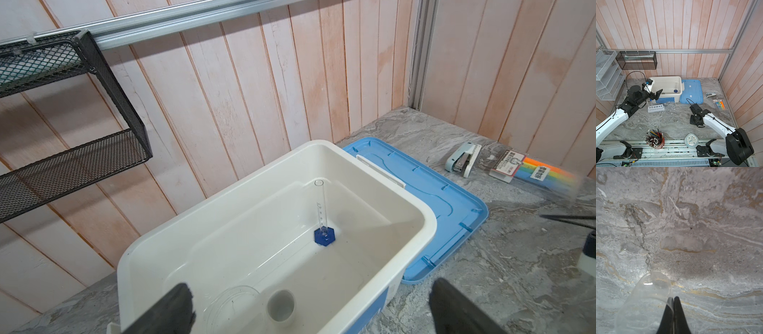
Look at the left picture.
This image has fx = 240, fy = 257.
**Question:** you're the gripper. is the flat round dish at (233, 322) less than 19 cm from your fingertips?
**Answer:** no

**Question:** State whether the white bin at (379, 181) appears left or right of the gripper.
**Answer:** right

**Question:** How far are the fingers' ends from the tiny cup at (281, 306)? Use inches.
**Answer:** about 12.4 in

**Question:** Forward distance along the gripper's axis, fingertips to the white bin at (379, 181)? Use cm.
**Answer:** about 21.7 cm

